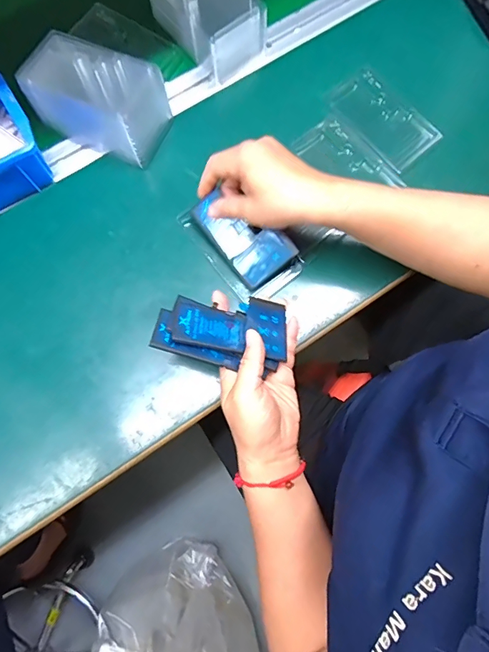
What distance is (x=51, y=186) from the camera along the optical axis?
1.480ft

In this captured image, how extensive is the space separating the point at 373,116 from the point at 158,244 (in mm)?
284

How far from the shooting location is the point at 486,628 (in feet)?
0.522

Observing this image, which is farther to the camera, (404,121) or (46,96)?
(404,121)

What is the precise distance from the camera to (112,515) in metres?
1.005

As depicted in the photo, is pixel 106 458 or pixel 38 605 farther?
pixel 38 605

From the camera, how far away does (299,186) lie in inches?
14.00

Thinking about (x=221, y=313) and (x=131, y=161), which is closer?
(x=221, y=313)

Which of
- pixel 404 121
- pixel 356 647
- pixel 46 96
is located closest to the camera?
pixel 356 647

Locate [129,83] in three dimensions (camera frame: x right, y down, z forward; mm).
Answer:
(-120, -251, 433)

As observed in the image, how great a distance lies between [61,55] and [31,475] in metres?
0.410

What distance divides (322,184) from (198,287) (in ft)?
0.518

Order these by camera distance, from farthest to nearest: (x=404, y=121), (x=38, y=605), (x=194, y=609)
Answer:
(x=38, y=605)
(x=194, y=609)
(x=404, y=121)

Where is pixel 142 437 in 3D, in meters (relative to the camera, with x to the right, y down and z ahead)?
(-0.098, 0.108, 0.402)

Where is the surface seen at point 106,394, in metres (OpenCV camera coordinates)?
(-0.135, 0.068, 0.410)

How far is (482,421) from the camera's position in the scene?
24.2cm

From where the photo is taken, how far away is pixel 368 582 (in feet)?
0.785

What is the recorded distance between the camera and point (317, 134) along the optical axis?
1.532ft

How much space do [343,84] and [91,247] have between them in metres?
0.337

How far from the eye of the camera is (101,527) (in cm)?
99.4

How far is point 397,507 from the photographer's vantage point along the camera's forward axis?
250mm

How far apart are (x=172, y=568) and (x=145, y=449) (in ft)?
2.038

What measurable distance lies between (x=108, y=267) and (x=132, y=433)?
172 millimetres
